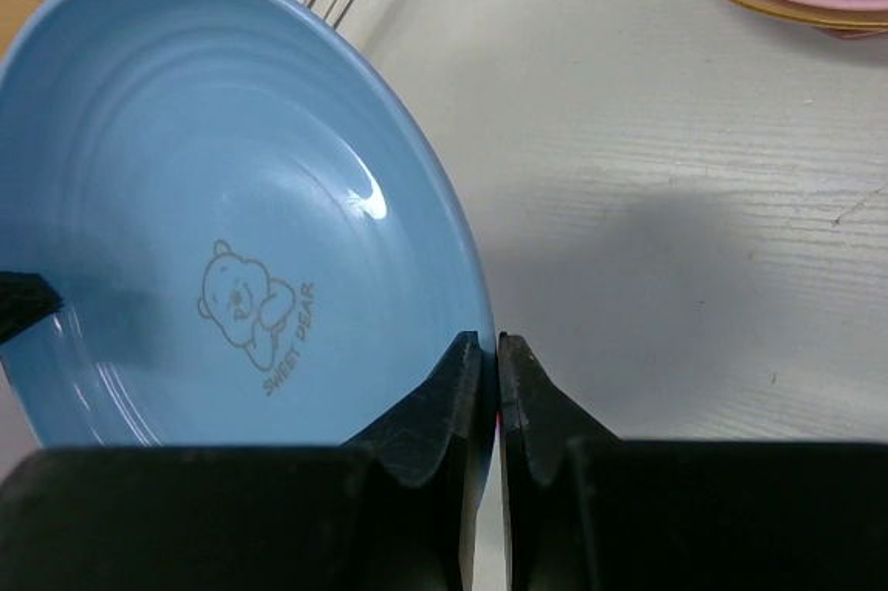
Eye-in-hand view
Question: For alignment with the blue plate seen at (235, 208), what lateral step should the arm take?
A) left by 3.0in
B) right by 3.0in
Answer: A) left by 3.0in

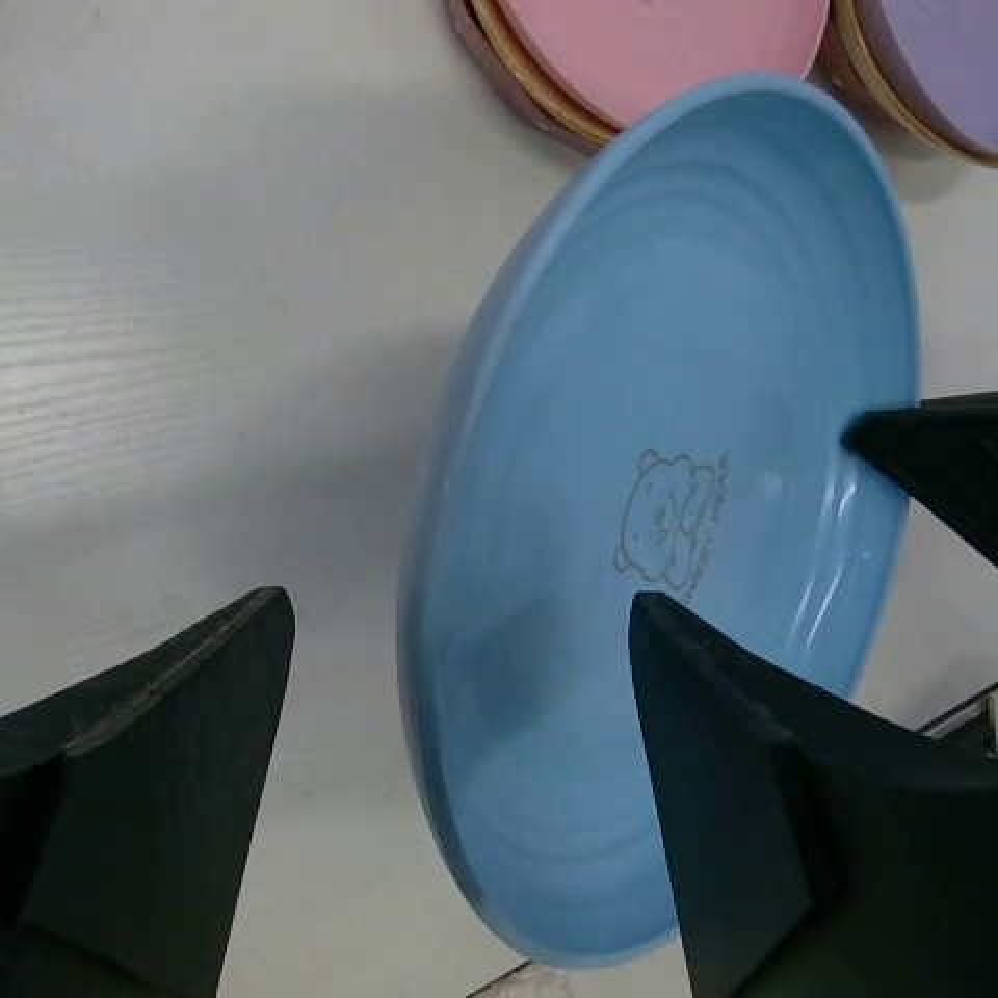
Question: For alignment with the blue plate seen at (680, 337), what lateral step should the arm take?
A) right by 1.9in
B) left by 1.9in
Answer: A) right by 1.9in

